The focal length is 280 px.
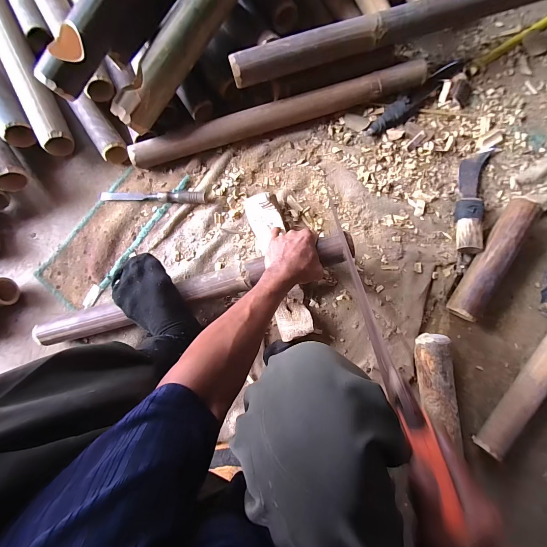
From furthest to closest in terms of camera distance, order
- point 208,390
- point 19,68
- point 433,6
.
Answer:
point 19,68 → point 433,6 → point 208,390

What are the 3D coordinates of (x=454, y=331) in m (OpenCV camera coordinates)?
(0.383, 0.123, 0.582)

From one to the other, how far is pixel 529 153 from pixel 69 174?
3.386 feet

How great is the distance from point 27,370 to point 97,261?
1.323 feet

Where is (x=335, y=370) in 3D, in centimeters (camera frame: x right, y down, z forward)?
(4.3, 6.8, 19.3)

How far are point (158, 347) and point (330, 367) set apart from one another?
30.4 cm

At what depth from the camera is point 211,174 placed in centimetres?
62.5

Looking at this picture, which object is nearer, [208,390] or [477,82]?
[208,390]

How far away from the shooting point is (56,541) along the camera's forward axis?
0.503ft

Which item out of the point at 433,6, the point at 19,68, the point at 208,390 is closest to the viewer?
the point at 208,390

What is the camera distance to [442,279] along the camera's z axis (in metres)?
0.579

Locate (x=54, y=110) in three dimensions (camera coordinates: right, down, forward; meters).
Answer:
(-0.465, -0.345, 0.585)

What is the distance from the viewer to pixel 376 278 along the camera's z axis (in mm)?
598

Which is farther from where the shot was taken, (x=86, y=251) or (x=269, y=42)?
(x=86, y=251)

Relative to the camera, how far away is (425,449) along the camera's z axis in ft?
0.946

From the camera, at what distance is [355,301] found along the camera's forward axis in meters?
0.595

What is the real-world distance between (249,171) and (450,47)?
0.537 meters

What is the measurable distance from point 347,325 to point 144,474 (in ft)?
1.542

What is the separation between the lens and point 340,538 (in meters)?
0.167

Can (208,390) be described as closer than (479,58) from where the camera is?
Yes

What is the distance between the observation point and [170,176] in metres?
0.634

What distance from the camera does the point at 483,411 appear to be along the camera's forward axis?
56.2 centimetres

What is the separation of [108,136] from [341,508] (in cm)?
72.8
